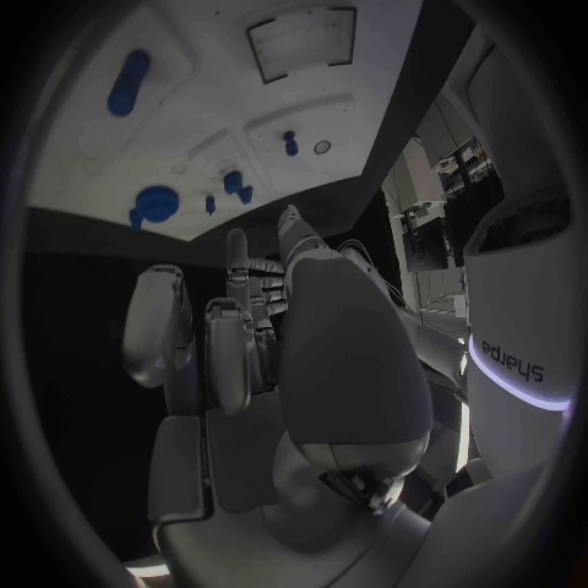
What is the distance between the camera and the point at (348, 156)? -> About 20.7 cm.
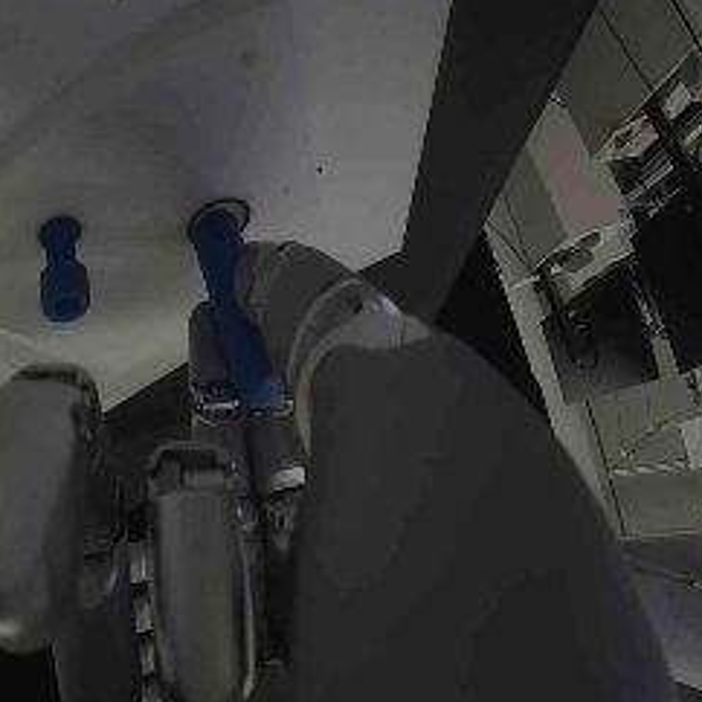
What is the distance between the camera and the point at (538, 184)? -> About 133.0 cm.
